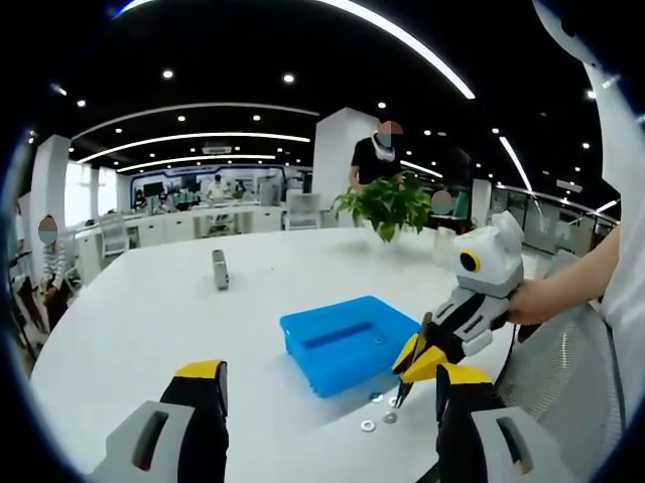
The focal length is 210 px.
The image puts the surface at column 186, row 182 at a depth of 408.3 cm.
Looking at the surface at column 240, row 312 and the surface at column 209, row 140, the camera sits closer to the surface at column 240, row 312.
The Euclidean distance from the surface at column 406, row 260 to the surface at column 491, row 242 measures 61.7 cm.
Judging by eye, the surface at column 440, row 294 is 49.4 cm from the camera.
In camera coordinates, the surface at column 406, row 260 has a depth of 76.8 cm.
